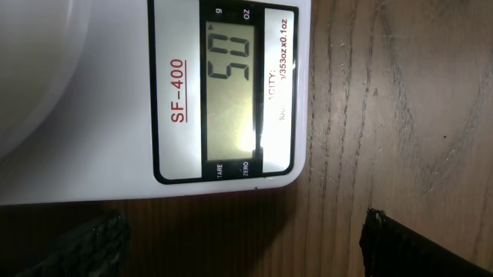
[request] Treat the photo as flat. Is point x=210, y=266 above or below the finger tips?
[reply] Below.
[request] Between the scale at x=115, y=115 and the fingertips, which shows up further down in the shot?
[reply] The fingertips.
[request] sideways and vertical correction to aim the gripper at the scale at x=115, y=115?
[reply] Left 4.5 cm; up 4.1 cm.
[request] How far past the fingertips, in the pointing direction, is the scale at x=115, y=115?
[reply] 1.0 cm.
